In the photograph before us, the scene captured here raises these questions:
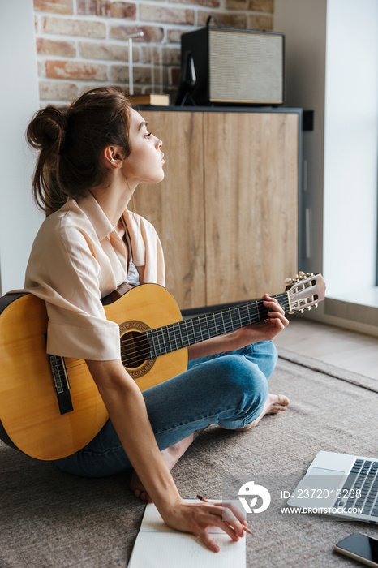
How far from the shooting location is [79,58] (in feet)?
8.99

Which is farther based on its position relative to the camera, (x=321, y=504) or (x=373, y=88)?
(x=373, y=88)

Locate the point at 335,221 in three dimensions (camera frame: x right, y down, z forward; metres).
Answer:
(0.77, -0.33, 3.12)

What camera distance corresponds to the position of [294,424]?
1841mm

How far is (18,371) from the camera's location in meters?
1.25

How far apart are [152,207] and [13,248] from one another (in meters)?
0.63

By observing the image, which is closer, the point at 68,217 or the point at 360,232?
the point at 68,217

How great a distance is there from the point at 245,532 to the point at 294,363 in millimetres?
1221

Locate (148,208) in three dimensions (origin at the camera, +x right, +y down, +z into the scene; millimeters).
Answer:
(-181, -331, 2617)

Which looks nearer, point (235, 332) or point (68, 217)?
point (68, 217)

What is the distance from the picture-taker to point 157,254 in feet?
5.37

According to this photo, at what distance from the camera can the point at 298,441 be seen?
1728mm

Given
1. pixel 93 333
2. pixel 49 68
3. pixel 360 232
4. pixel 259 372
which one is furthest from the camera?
pixel 360 232

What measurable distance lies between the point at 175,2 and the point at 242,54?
1.68ft

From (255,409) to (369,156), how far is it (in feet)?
6.94

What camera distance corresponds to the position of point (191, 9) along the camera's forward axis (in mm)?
3016

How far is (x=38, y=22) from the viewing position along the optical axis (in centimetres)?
263

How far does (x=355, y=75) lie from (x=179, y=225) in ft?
4.07

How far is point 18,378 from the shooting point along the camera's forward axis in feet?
4.10

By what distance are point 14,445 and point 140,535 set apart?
332 mm

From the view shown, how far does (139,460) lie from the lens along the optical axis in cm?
119

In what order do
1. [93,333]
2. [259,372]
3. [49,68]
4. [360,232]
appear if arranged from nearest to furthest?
1. [93,333]
2. [259,372]
3. [49,68]
4. [360,232]

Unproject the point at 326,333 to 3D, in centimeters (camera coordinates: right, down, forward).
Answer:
(68, 25, 294)
